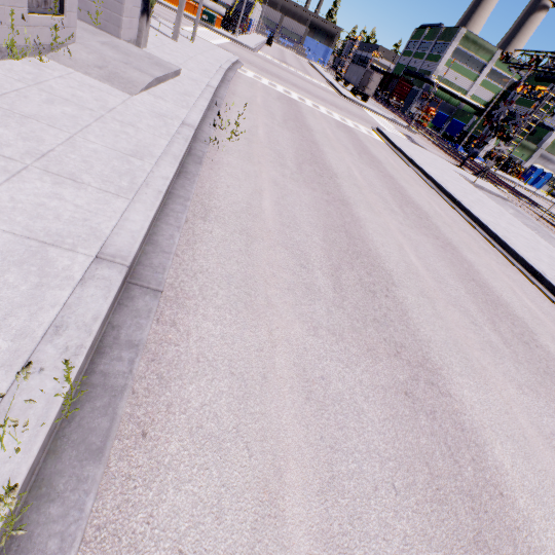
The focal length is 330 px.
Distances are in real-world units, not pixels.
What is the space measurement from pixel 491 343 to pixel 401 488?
4.30m

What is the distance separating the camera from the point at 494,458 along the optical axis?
12.9ft

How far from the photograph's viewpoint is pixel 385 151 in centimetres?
1988

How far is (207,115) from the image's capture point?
32.0 feet

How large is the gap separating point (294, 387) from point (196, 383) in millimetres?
1055

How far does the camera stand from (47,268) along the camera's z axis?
2.92 metres

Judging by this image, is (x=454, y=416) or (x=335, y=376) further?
(x=454, y=416)

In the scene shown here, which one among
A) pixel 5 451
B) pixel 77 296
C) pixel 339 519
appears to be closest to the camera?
pixel 5 451

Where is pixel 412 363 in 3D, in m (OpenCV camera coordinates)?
(1.90, 1.22, 4.72)

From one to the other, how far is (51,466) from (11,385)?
588 millimetres

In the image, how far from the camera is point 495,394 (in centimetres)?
502

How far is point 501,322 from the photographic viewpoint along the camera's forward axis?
7259 millimetres

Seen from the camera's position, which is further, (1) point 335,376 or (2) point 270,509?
(1) point 335,376

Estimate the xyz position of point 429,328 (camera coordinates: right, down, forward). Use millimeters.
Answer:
(2554, 875, 5706)

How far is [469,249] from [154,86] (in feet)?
34.4

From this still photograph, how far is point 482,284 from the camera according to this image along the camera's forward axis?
869 cm

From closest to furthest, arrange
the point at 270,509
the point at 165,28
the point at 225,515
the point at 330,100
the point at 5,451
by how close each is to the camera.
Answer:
1. the point at 5,451
2. the point at 225,515
3. the point at 270,509
4. the point at 165,28
5. the point at 330,100

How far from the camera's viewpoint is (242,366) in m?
3.37

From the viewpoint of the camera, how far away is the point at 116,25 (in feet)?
34.5

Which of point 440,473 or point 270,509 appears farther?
point 440,473

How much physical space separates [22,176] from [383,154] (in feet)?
59.4

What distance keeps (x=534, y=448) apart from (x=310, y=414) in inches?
132

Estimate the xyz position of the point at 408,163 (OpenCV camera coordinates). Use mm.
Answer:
(7316, -6351, 19279)
